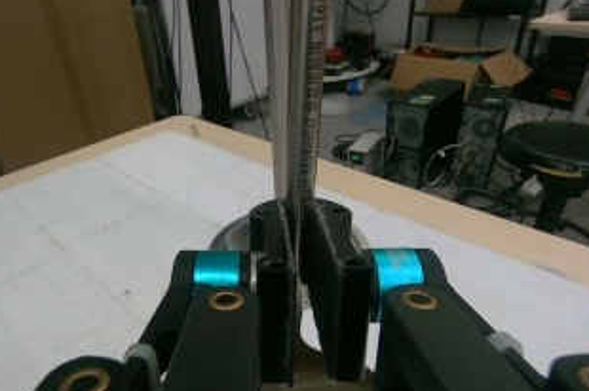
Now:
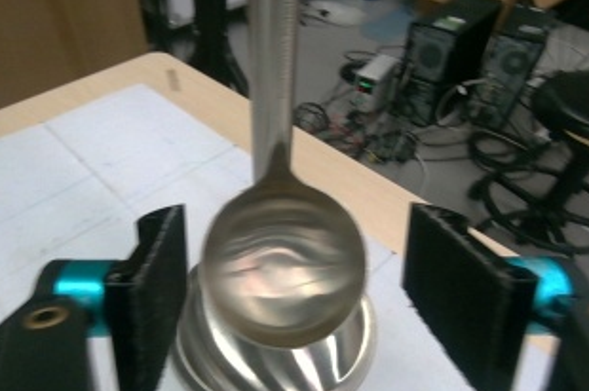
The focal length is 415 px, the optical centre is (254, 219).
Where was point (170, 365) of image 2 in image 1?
hidden
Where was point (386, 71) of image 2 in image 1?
[373, 144]
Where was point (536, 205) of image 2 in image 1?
hidden
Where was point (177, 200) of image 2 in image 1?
[207, 193]
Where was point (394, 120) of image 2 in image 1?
hidden
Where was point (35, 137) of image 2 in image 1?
[90, 166]
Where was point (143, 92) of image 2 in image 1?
[172, 135]
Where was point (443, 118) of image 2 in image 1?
[431, 182]
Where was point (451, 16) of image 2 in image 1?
[422, 94]
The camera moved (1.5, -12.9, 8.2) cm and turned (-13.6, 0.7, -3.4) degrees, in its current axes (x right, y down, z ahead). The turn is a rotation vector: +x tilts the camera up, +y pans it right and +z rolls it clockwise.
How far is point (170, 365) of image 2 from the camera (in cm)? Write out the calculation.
Match in image 1: hidden, so can't triangulate
Depth ≈ 27.1 cm
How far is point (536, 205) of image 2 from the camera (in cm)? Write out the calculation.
Match in image 1: hidden, so can't triangulate
Depth ≈ 108.8 cm
